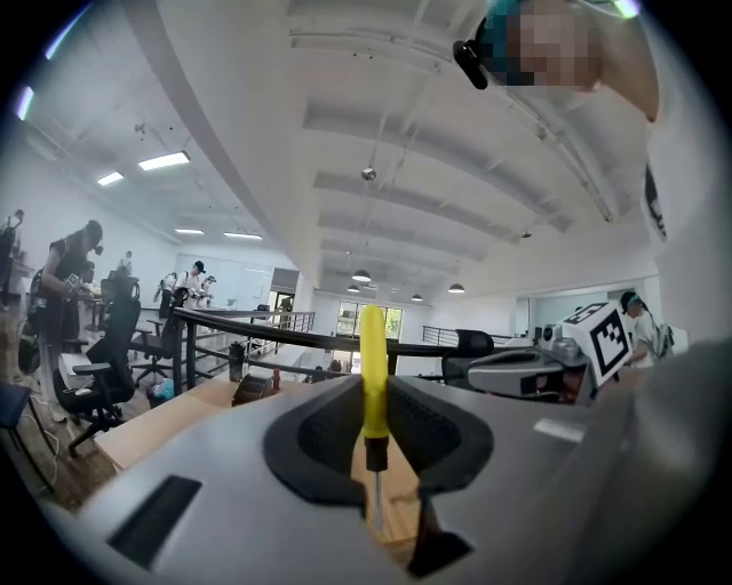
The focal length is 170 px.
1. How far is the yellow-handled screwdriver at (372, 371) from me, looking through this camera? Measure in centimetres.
Roughly 10.1 cm.
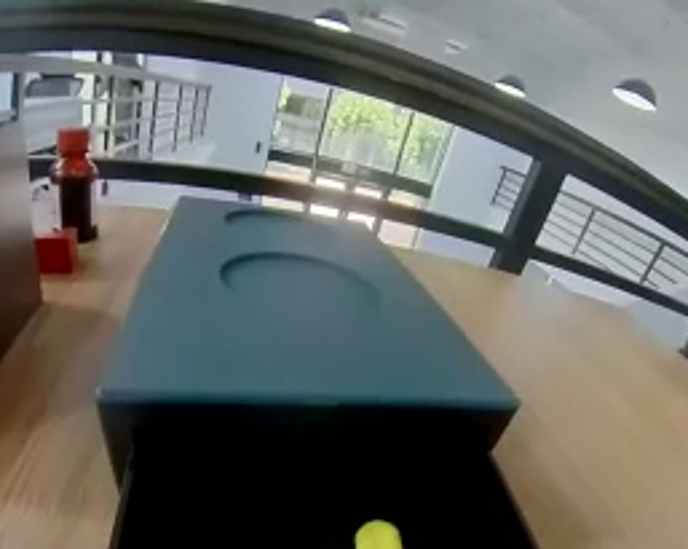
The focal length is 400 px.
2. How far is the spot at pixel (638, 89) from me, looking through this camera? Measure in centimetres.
Roughly 393.7 cm.
